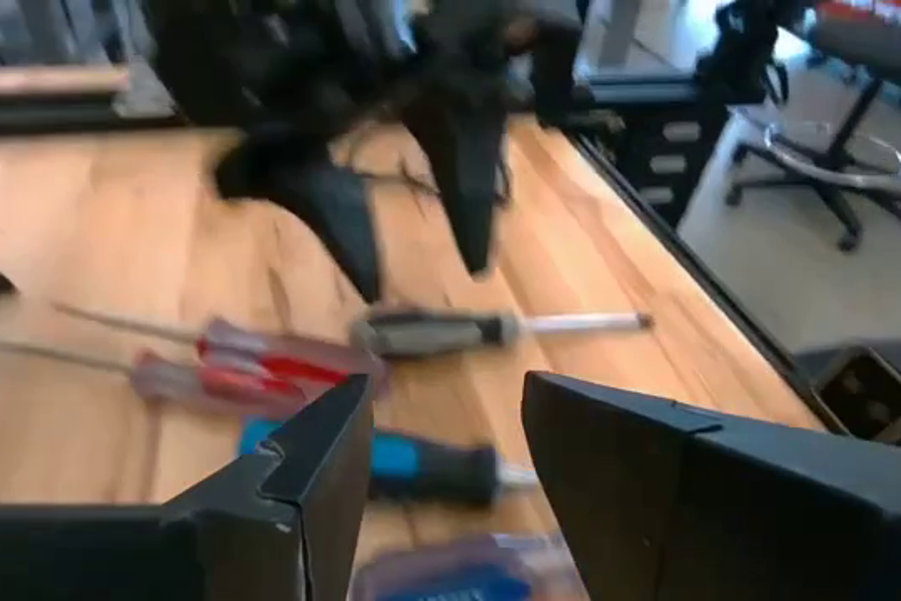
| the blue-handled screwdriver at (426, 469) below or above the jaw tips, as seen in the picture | Below. |
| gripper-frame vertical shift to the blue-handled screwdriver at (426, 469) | Down by 97 mm. |
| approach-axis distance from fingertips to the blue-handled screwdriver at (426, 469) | 107 mm. |
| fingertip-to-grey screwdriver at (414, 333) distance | 204 mm. |
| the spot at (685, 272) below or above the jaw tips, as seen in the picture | Above. |
